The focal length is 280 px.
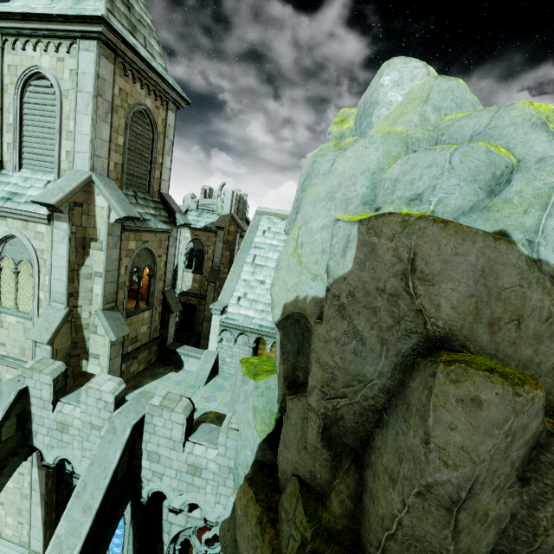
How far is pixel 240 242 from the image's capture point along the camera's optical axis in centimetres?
2609

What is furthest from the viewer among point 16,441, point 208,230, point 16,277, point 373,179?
point 208,230

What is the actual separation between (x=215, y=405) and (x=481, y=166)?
12.6 metres

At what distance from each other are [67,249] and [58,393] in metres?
4.95

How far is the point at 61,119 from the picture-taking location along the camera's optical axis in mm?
10172

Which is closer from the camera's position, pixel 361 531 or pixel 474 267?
pixel 474 267

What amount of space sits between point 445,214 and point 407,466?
329 centimetres

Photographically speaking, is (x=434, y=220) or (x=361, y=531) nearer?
(x=434, y=220)

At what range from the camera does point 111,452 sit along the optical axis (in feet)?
26.4

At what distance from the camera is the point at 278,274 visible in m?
6.71

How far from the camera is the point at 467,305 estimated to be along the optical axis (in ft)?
11.3

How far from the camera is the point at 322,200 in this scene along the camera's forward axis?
620 centimetres

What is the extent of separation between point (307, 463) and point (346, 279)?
3.65 m

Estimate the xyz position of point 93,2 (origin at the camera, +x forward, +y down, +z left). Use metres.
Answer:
(9.93, -9.85, 6.56)

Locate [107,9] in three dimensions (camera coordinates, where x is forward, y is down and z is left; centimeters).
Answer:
(1007, -971, 615)

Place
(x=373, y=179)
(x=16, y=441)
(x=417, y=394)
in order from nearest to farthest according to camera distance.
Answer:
(x=417, y=394)
(x=373, y=179)
(x=16, y=441)

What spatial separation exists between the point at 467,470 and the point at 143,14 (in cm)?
1826

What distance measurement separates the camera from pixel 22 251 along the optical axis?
10477mm

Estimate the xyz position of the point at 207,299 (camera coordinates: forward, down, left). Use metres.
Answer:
(24.58, 2.04, 6.18)

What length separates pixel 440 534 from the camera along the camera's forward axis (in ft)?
9.96

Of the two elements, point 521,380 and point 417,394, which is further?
point 417,394

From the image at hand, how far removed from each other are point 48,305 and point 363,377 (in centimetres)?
1165

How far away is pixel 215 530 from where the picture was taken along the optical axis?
9.73 meters
